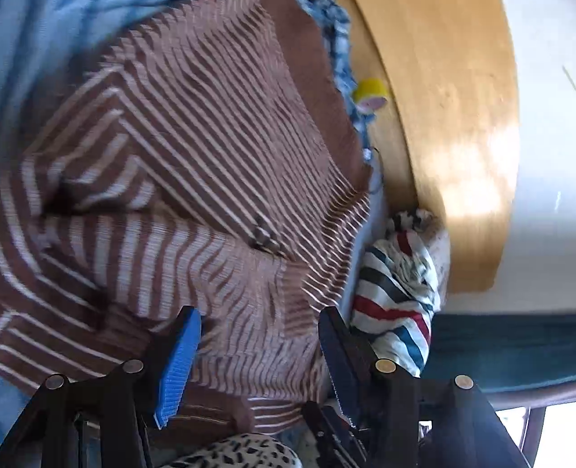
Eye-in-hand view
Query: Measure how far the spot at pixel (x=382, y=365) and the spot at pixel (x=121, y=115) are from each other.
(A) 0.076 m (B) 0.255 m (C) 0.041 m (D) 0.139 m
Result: B
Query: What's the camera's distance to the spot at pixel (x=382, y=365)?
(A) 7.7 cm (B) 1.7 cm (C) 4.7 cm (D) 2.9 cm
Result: A
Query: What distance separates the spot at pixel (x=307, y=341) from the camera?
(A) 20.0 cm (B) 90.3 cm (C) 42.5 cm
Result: C
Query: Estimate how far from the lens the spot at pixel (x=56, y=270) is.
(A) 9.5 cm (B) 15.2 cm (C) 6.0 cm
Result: B
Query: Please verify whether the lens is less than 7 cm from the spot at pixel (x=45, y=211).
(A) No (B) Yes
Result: A
